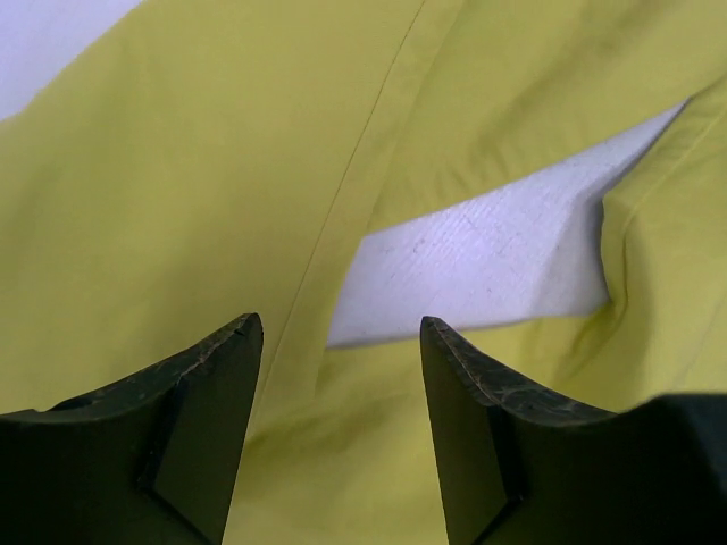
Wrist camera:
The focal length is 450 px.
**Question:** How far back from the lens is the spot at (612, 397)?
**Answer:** 21.3 centimetres.

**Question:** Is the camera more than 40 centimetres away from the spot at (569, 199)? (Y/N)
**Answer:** N.

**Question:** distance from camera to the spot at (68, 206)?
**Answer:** 20.2 centimetres.

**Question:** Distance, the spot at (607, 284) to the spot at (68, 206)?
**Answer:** 27.1 centimetres.

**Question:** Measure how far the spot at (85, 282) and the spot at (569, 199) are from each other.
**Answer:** 24.5 centimetres.

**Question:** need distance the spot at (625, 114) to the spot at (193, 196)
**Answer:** 22.0 centimetres.

